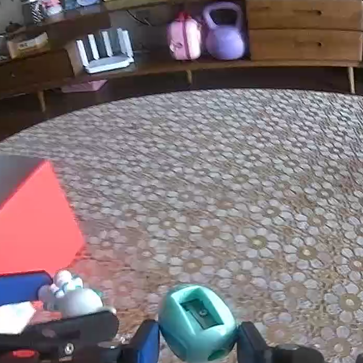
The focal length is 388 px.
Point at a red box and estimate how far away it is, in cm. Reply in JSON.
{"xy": [21, 211], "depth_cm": 30.2}
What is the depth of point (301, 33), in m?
1.43
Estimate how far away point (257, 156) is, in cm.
47.3
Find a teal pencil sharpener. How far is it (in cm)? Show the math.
Location: (198, 324)
Edges: (172, 289), (221, 360)
Apparent size = √((221 − 172)² + (360 − 289)²) = 86 px
Actual size ≈ 3.3 cm
Distance from the camera = focal length × actual size ÷ apparent size = 388 × 3.3 ÷ 86 = 14.9 cm
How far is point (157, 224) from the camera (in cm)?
40.7
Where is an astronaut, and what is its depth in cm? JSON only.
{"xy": [70, 294], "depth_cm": 20.7}
